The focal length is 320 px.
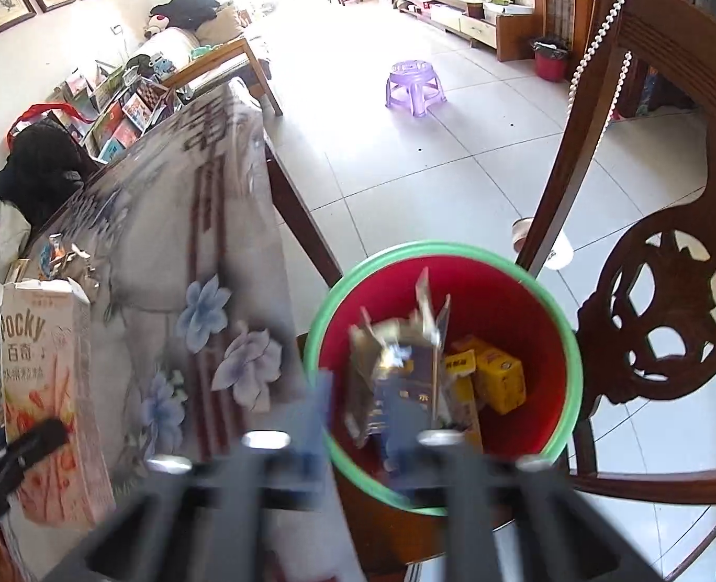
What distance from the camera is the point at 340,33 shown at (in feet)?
7.811

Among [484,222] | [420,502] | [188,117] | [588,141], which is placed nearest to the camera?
[420,502]

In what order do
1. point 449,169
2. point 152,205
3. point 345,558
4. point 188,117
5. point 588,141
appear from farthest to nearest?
point 449,169, point 188,117, point 152,205, point 588,141, point 345,558

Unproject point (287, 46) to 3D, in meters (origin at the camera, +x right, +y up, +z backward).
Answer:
(-0.696, 2.457, -2.488)

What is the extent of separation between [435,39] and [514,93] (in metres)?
1.078

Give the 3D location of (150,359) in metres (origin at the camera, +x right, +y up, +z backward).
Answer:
(-0.177, -0.058, -0.230)

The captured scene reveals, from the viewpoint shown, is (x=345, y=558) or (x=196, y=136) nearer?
(x=345, y=558)

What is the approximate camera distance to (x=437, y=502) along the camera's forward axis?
0.063 meters

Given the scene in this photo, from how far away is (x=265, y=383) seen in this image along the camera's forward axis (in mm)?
203

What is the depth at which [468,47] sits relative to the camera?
1.786m

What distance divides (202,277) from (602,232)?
1.292 metres

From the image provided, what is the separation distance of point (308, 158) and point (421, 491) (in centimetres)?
156.9

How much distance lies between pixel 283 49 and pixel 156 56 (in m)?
1.691

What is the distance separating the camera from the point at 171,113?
129.4 centimetres

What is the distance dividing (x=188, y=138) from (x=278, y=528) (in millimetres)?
496

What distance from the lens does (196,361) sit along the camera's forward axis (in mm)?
218

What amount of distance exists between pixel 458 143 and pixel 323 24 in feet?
9.372

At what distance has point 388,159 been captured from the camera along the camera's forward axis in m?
1.334

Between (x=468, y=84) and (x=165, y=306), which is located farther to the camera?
(x=468, y=84)

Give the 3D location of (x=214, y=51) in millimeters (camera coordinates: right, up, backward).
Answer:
(-809, 1375, -1321)

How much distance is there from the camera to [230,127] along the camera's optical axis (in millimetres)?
374

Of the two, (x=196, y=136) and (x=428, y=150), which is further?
(x=428, y=150)

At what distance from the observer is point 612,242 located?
3.046 ft
